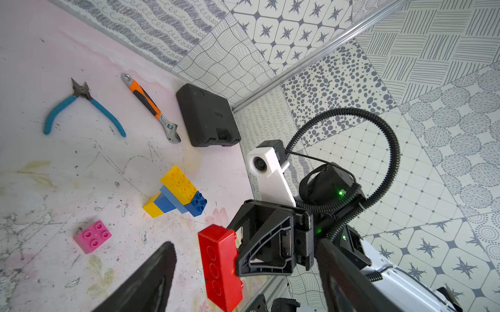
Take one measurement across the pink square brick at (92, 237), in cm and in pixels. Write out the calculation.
True span ~ 3.2 cm
Edges: (86, 228), (99, 246)
Apparent span = sqrt((99 - 86)**2 + (246 - 228)**2) = 22 px
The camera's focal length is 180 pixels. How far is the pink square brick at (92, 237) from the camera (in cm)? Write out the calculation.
Depth = focal length * true span / apparent span = 180 * 3.2 / 22 = 26.2 cm
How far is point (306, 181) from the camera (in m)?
0.28
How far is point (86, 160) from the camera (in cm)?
31.1
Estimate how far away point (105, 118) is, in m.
0.36
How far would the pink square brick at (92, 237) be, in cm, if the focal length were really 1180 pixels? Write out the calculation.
Depth = focal length * true span / apparent span = 1180 * 3.2 / 22 = 171.6 cm
